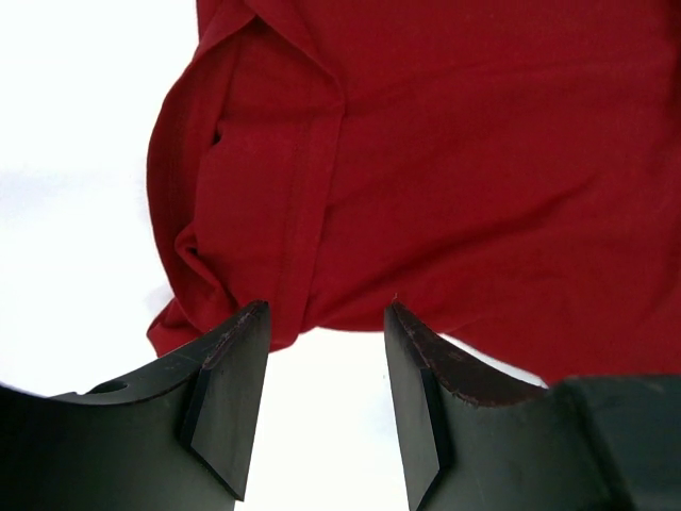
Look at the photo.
Input: Tell me how far it is between the red shirt at pixel [479, 160] and pixel [420, 306]. Reply in plain English.
Output: About 101 millimeters apart.
Input: Tell me how far it is between pixel [145, 350] and pixel [663, 139]. Reply in plain English.
Output: They're about 365 millimeters apart.
Input: What distance separates pixel [145, 350] from the camera? Reply in plain English.
Output: About 295 millimeters from the camera.
Input: Is pixel [663, 139] in excess of 400 millimeters from the lens?
Output: no
